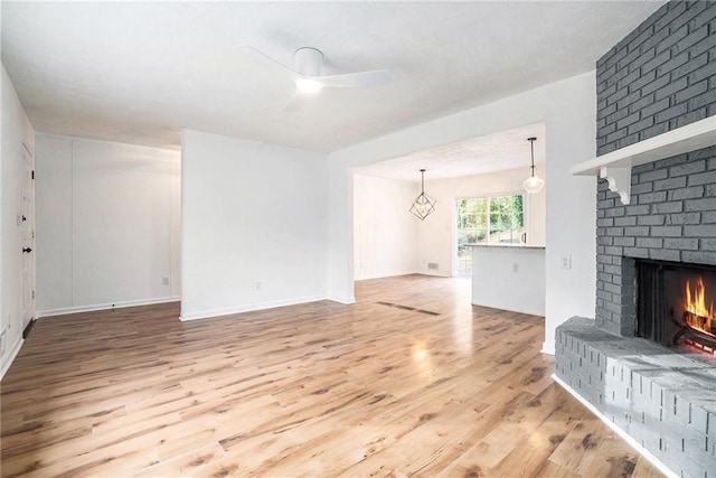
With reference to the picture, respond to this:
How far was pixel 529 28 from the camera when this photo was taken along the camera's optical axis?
233 centimetres

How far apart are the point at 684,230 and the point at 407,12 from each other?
6.67 feet

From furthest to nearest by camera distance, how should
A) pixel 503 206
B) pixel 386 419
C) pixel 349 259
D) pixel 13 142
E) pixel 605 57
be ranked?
pixel 503 206 → pixel 349 259 → pixel 13 142 → pixel 605 57 → pixel 386 419

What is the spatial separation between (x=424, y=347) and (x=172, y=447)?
228cm

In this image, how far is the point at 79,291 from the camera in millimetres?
5070

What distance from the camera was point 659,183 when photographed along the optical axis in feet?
7.07

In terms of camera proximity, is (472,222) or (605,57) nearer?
(605,57)

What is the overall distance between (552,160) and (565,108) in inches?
18.1

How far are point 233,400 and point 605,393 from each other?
2358mm

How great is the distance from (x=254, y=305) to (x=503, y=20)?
14.9 feet

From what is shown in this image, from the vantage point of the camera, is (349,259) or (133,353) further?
(349,259)

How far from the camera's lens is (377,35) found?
7.74 feet

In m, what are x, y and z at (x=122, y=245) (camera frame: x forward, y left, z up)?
(5.40, 3.62, -0.10)

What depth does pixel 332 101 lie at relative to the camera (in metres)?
3.58

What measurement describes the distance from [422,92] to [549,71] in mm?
1073

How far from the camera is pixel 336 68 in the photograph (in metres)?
2.82

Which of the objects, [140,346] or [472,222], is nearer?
[140,346]

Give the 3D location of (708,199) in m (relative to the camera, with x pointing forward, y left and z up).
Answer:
(1.85, -1.85, 0.21)

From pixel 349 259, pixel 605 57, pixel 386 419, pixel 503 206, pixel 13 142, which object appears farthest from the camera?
pixel 503 206

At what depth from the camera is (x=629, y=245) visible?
2.39 metres

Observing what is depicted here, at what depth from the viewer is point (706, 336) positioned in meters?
2.01

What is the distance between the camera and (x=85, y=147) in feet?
16.8

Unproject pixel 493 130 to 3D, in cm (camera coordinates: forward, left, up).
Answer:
(363, -140, 112)
